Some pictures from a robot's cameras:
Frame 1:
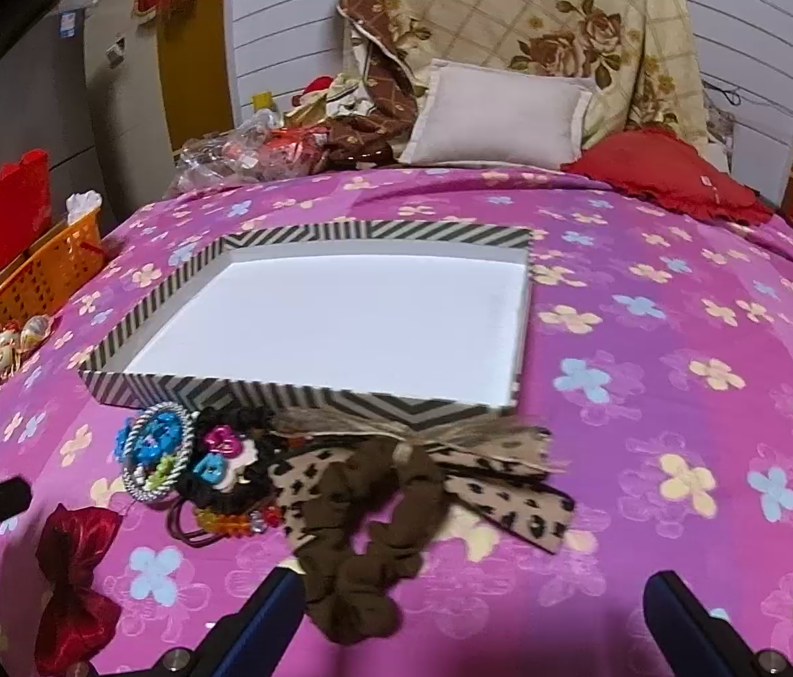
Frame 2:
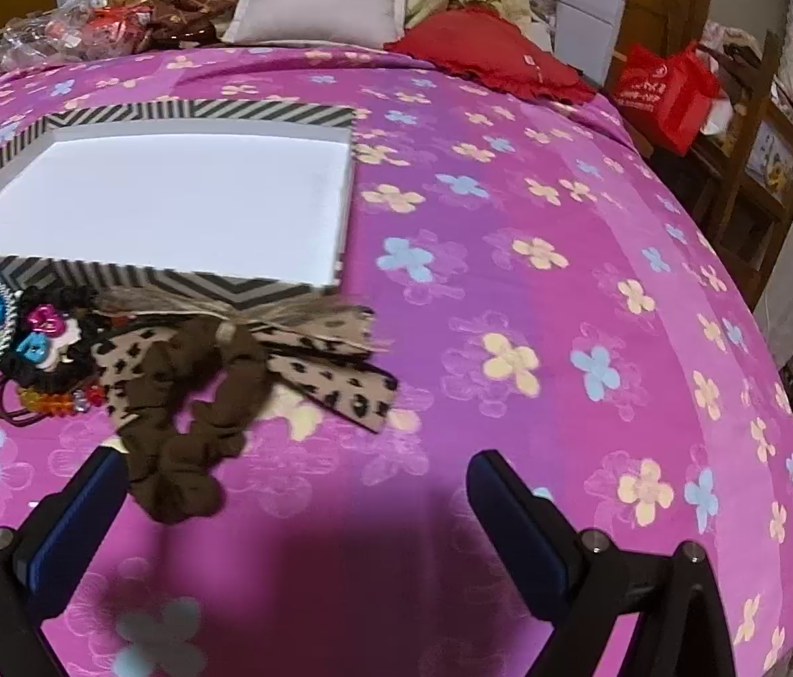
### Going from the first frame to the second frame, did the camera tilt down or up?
down

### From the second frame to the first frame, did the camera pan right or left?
left

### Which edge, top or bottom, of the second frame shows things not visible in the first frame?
bottom

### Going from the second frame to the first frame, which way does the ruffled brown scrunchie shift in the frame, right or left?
right

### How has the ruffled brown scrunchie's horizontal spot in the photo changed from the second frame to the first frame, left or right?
right

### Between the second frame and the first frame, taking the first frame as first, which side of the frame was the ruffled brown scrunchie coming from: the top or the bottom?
the bottom

